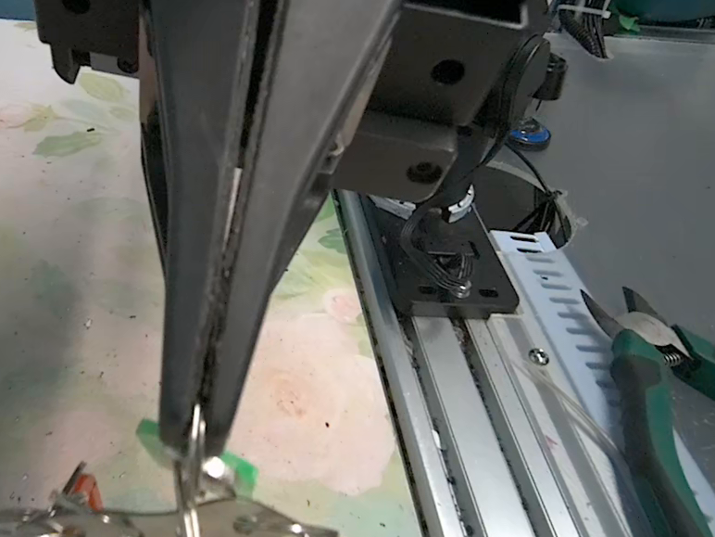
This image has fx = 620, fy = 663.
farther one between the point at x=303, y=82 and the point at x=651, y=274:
The point at x=651, y=274.
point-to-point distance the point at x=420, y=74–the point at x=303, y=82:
53 millimetres.
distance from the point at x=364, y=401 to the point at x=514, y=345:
97 millimetres.
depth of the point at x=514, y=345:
371 millimetres.
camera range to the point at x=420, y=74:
141 millimetres.
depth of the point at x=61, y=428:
261 millimetres.
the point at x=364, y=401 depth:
319 millimetres.
